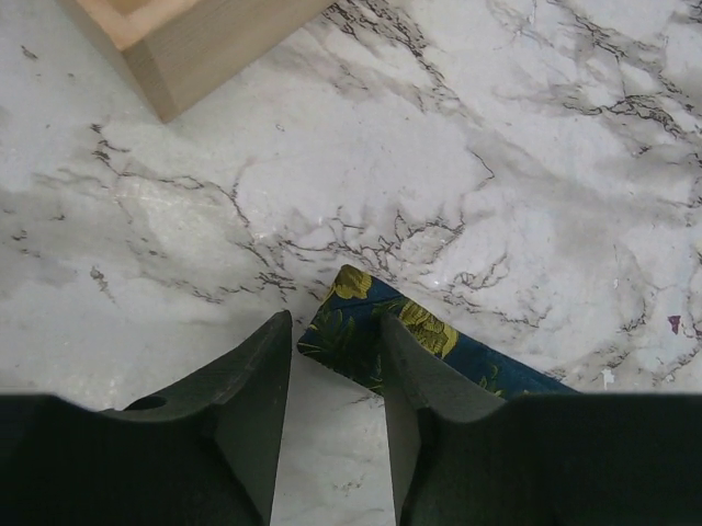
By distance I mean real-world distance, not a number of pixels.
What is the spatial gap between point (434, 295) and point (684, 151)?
0.496 ft

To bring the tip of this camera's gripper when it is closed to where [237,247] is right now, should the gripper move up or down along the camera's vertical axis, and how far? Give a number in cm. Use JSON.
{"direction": "up", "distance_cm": 2.7}

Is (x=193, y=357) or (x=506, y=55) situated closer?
(x=193, y=357)

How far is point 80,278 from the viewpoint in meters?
0.152

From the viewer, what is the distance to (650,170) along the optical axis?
20.7 centimetres

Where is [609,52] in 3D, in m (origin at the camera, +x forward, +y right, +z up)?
(0.204, 0.122, 0.104)

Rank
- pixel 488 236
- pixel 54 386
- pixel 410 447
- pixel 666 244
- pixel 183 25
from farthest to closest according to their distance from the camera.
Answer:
1. pixel 666 244
2. pixel 488 236
3. pixel 54 386
4. pixel 183 25
5. pixel 410 447

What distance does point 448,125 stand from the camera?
0.185 metres

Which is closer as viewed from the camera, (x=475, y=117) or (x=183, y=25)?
(x=183, y=25)

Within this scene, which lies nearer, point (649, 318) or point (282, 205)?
point (282, 205)

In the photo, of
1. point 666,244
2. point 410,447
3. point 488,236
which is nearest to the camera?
point 410,447

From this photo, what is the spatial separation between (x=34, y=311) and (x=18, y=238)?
0.026 metres

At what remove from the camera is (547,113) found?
0.642 ft

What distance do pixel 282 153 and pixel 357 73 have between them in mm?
46

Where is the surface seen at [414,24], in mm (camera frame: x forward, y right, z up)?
(183, 25, 104)

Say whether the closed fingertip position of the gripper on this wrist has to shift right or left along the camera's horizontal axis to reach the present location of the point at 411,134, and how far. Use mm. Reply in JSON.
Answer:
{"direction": "right", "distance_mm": 31}

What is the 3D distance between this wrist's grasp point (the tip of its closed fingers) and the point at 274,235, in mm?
44

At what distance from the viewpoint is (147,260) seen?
15.7cm

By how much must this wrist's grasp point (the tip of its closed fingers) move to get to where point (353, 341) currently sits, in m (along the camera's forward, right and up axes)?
(0.004, 0.006, -0.007)

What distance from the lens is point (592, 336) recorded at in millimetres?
197

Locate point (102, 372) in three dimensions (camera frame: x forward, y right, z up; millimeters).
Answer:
(153, -90, -37)

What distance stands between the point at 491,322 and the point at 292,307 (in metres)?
0.086

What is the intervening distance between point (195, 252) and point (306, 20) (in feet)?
0.335

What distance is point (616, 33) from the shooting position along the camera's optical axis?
0.673 ft

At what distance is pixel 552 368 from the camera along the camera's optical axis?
192mm

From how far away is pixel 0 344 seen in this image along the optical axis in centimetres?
14.6

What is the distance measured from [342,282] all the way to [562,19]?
164 mm
